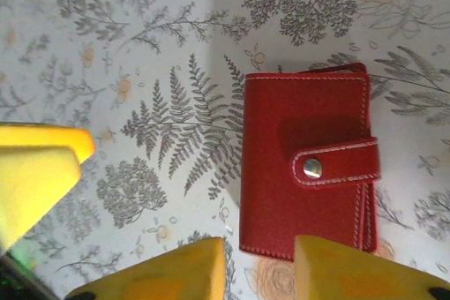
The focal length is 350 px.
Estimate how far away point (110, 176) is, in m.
0.28
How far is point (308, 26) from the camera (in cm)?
21.4
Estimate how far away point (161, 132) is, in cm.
26.2
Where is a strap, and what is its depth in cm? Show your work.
Pixel: (350, 162)
Edge pixels: (291, 171), (378, 158)
Size in the image = √((378 - 291)² + (171 - 158)²) = 88 px
Actual size ≈ 4.5 cm
Distance = focal length · actual size / size in the image = 350 · 4.5 / 88 = 17.9 cm
